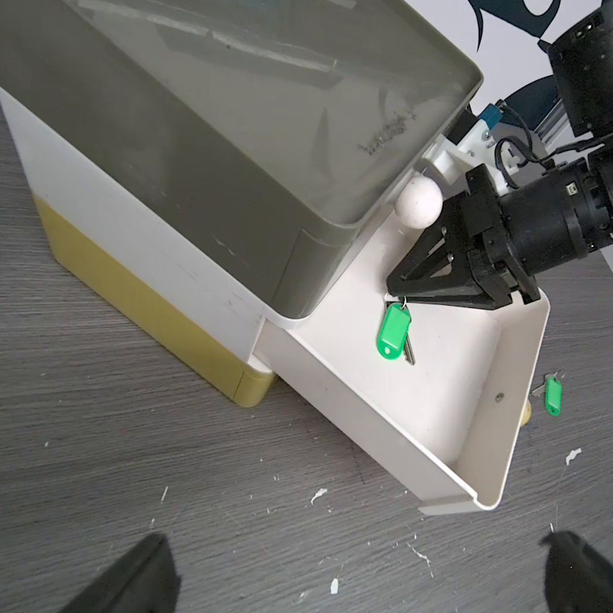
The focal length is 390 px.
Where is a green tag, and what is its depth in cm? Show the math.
Pixel: (395, 323)
Endpoints: (387, 359), (400, 303)
Span in pixels = √((400 − 387)² + (359 − 303)²) = 57 px
Real span ≈ 4.5 cm
Depth = focal length × real span ÷ span in pixels = 390 × 4.5 ÷ 57 = 30.8 cm
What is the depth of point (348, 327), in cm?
30.0
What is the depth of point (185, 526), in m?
0.271
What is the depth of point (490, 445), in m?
0.283
